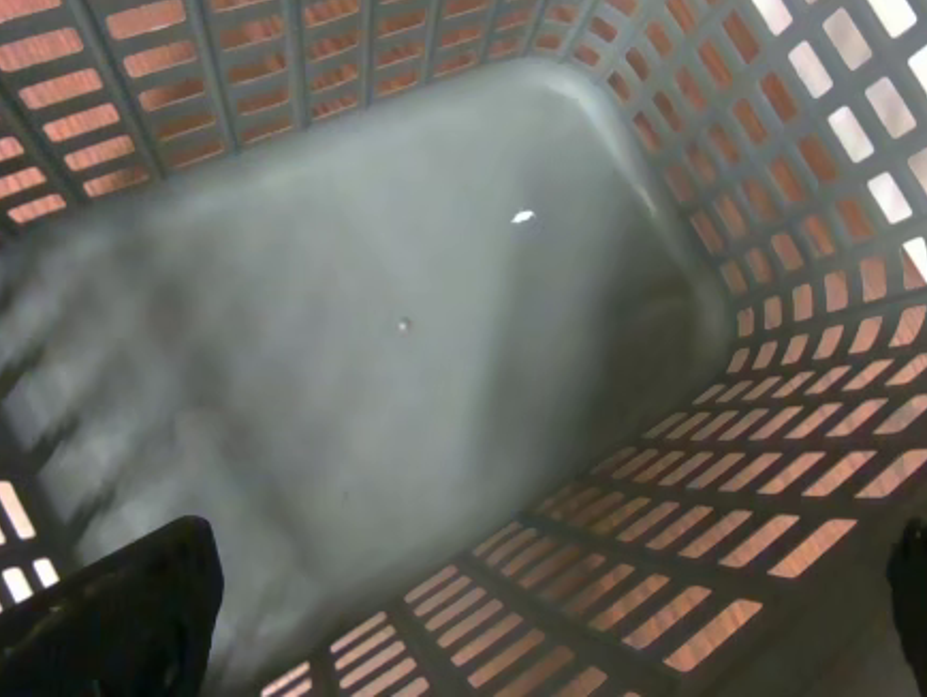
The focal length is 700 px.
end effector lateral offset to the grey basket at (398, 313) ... 0.077 m to the left
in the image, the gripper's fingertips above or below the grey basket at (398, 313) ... below
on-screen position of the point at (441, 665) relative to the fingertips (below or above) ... below
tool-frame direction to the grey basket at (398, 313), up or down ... down
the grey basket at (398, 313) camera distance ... 0.355 m
